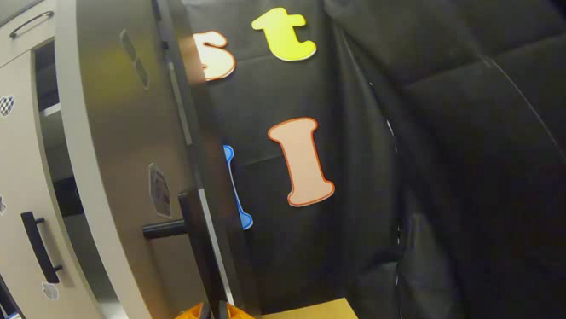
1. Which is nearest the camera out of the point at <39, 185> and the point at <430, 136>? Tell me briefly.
The point at <39, 185>.
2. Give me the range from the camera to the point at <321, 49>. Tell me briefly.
Looks like 901 mm.
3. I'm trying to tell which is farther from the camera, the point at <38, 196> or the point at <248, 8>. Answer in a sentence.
The point at <248, 8> sits farther back.
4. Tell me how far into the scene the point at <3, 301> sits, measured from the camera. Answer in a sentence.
I'd estimate 571 mm.
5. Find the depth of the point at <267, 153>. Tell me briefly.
Around 834 mm.
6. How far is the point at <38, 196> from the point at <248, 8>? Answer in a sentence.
It comes to 948 mm.
